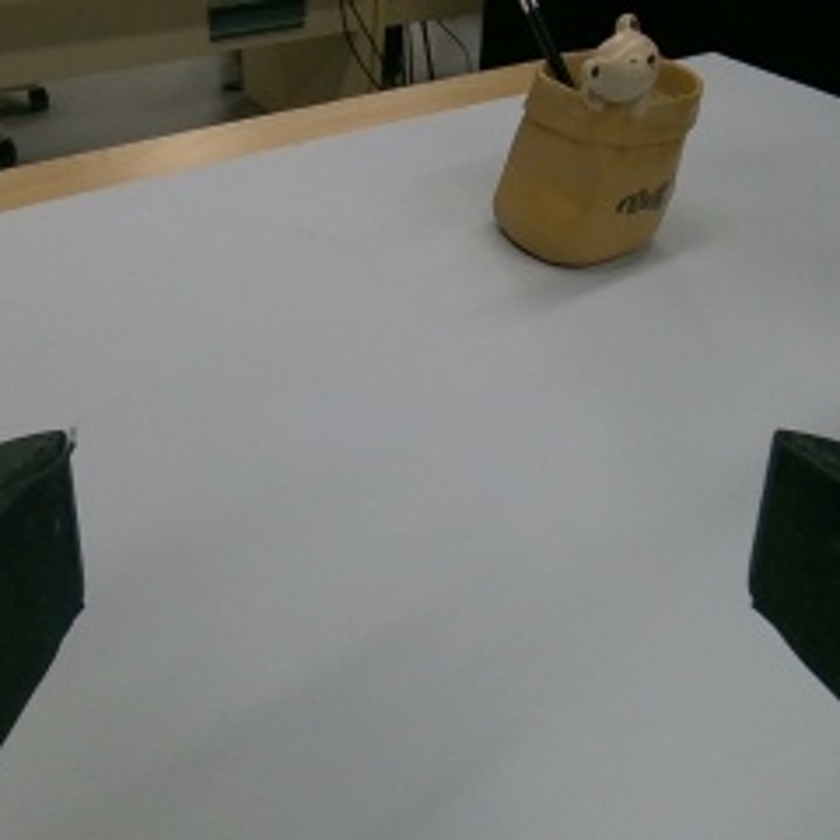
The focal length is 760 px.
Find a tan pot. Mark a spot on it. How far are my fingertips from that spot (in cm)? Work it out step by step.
Where the fingertips would meet: pixel (402, 469), depth ≈ 11.4 cm
Tan pot: pixel (586, 183), depth ≈ 33.3 cm
Ahead = object depth - fingertip depth = 33.3 - 11.4 = 21.9 cm
Right of the fingertips ≈ 10.0 cm
Down from the fingertips ≈ -11.1 cm
Distance = √(ahead² + right² + down²) = √(21.9² + 10.0² + (-11.1)²) = 26.5 cm
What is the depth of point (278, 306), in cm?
33.0
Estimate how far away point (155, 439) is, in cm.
26.7
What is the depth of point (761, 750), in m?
0.191
